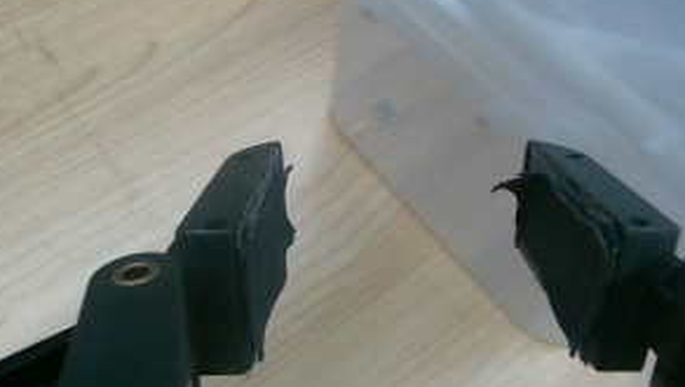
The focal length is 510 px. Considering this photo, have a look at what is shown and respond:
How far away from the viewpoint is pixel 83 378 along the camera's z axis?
0.057 m

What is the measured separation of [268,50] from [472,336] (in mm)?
182

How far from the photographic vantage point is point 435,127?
0.196 metres

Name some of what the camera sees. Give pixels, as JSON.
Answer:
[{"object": "box", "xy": [622, 62]}]

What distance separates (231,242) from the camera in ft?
0.255

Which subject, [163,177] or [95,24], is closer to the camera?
[163,177]

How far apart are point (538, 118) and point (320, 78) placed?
15.2 cm

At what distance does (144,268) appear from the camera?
7.6 cm

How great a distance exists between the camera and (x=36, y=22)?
27.5 cm

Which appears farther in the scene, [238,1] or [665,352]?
[238,1]

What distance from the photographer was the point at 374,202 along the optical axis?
245 millimetres

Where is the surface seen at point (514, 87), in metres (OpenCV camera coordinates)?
(0.051, -0.031, 0.149)

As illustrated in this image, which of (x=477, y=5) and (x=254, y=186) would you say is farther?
(x=477, y=5)

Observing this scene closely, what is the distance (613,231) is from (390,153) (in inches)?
6.16

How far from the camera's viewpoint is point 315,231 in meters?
0.235

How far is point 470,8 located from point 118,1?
0.217 metres

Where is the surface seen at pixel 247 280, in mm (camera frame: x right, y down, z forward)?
(-15, 14, 81)

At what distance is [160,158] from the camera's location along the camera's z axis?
0.803 feet
